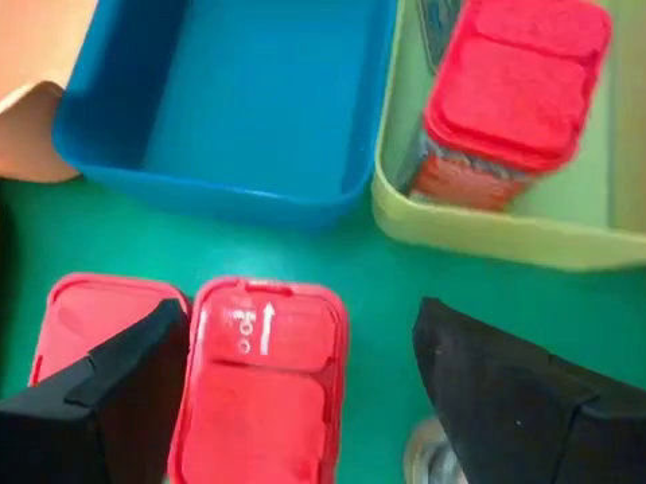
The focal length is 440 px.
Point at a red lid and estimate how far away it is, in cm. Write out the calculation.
Position in the image: (505, 114)
Endpoints: (449, 50), (590, 99)
Apparent size = √((590 - 449)² + (99 - 50)²) = 149 px
Actual size ≈ 4.8 cm
Depth = focal length × actual size / apparent size = 440 × 4.8 / 149 = 14.2 cm
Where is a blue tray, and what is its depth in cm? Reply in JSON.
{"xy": [218, 118], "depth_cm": 24.6}
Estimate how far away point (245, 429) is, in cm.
12.6
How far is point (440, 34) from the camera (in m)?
0.25
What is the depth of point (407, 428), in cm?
19.9
